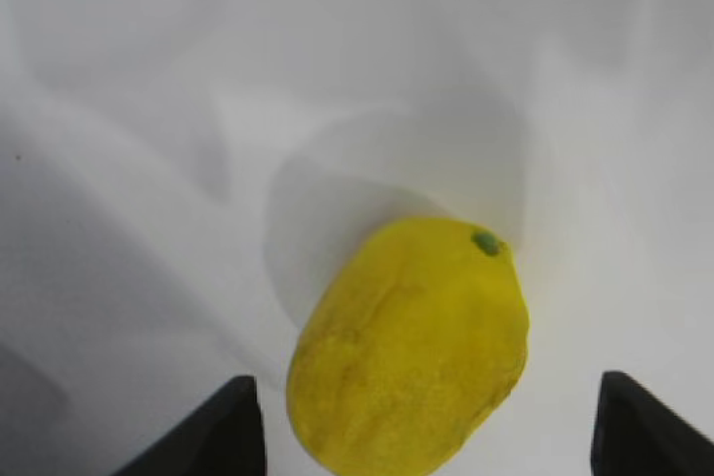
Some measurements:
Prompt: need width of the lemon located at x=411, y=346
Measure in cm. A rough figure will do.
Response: 4 centimeters.

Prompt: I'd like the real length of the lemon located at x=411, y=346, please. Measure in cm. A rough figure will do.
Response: 6 centimeters.

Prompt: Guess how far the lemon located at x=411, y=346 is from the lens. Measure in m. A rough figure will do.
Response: 0.13 meters.

